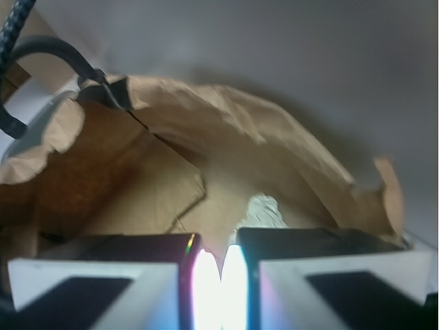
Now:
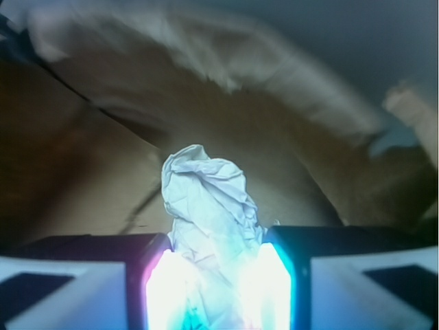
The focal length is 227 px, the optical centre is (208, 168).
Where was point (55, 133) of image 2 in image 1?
[119, 151]
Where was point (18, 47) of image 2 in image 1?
[116, 98]
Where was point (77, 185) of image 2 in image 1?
[132, 193]
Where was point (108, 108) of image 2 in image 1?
[160, 134]
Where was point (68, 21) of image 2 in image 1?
[155, 86]
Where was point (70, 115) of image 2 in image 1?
[132, 138]
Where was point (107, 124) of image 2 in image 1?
[158, 145]
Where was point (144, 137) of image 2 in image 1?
[187, 158]
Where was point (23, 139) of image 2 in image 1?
[96, 154]
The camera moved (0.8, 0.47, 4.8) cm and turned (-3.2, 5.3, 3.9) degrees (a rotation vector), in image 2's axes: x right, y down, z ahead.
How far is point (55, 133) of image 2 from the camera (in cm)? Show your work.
Same point in image 1: (119, 151)
Lens distortion: too large to triangulate
Estimated depth ≈ 18.0 cm
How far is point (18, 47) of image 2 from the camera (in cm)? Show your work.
Same point in image 1: (116, 98)
Lens distortion: too large to triangulate
Estimated depth ≈ 9.3 cm
